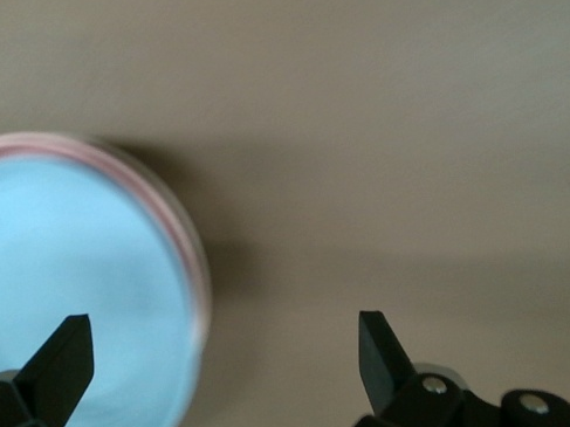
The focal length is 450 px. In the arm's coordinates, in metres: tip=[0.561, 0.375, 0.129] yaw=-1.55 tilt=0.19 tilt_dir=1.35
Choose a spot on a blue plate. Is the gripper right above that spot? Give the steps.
Blue plate: at (33, 241)
Where the gripper would land: (275, 234)
Error right in the picture ≈ -0.150 m
Error up in the picture ≈ -0.002 m
Picture right, in the arm's axes = (cos(yaw), sin(yaw)) = (cos(-1.55), sin(-1.55)) = (0.021, -1.000)
Picture up, in the arm's axes = (-sin(yaw), cos(yaw)) = (1.000, 0.021)
Move = error right × picture right + error up × picture up = -0.150 × (0.021, -1.000) + (-0.002) × (1.000, 0.021) = (-0.005, 0.150) m
New position = tip + move = (0.561, 0.375) + (-0.005, 0.150) = (0.556, 0.525) m
Length of the move = √((-0.005)² + 0.150²) = 0.150 m
Lined up (within 0.02 m)? 0.150 ≥ 0.02, so no
